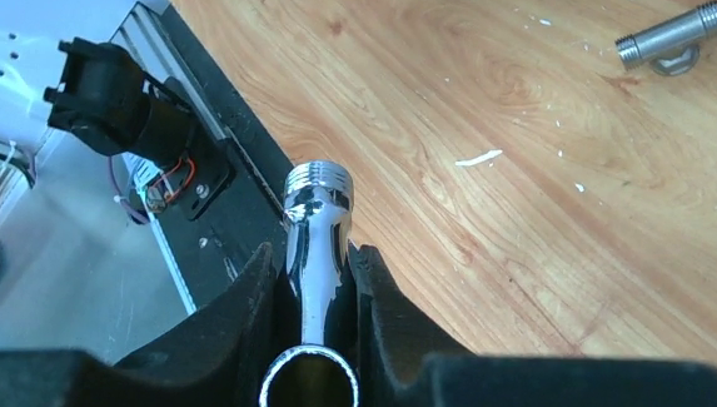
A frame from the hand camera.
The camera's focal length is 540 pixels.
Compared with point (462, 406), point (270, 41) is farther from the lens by 51.7 cm.
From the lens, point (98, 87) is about 45.8 cm away.
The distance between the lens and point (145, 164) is 61.0 cm.
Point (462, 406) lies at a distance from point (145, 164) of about 63.2 cm.
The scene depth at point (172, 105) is 54.7 cm.
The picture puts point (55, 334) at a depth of 62.0 cm.
